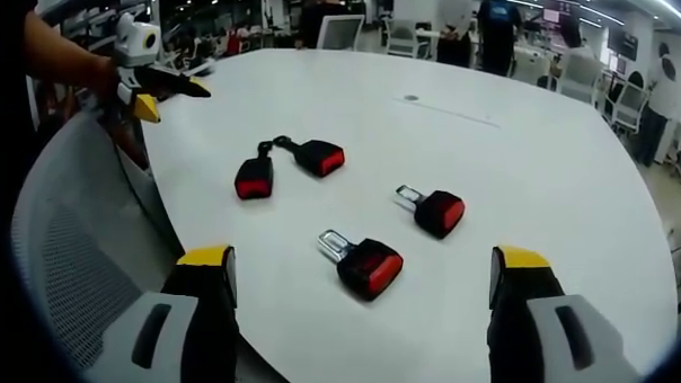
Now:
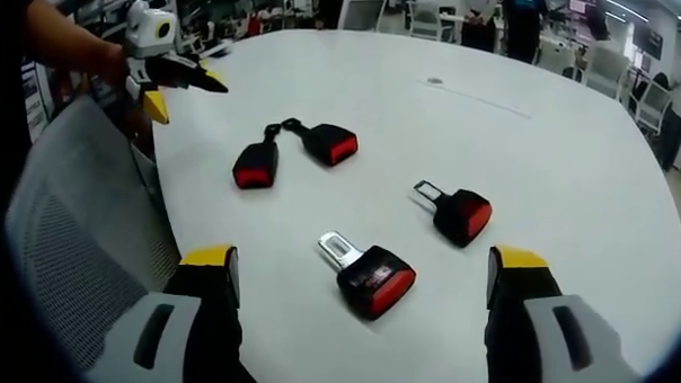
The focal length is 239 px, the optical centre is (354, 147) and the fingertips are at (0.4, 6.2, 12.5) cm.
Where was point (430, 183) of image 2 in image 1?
[409, 187]
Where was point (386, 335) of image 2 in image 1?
[382, 313]
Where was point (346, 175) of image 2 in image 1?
[336, 184]
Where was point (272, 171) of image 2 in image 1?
[269, 183]
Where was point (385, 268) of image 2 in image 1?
[377, 256]
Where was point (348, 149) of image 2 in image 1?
[337, 161]
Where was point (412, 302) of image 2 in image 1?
[402, 283]
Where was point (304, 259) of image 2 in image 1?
[306, 255]
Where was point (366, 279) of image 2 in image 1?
[362, 266]
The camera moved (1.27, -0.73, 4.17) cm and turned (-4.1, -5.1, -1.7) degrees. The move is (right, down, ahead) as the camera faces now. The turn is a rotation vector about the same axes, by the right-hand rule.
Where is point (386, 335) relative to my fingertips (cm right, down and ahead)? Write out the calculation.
Same point in image 1: (382, 313)
Lens distortion: too large to triangulate
Estimated depth ≈ 13.8 cm
Right of the camera ≈ 2.4 cm
Down from the camera ≈ 14.2 cm
From the fingertips = (right, down, depth) - fingertips = (2.4, 14.2, 13.8) - (0.4, 6.2, 12.5) = (2.0, 8.0, 1.3) cm
Between the fingers? no
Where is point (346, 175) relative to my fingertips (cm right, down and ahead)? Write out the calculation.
Same point in image 1: (336, 184)
Lens distortion: too large to triangulate
Estimated depth ≈ 29.5 cm
Right of the camera = (x - centre x) * depth / focal length = (346 - 354) * 29.5 / 239 = -1.0 cm
Down from the camera = (y - centre y) * depth / focal length = (175 - 147) * 29.5 / 239 = 3.5 cm
From the fingertips = (right, down, depth) - fingertips = (-1.0, 3.5, 29.5) - (0.4, 6.2, 12.5) = (-1.4, -2.7, 17.0) cm
Between the fingers? no
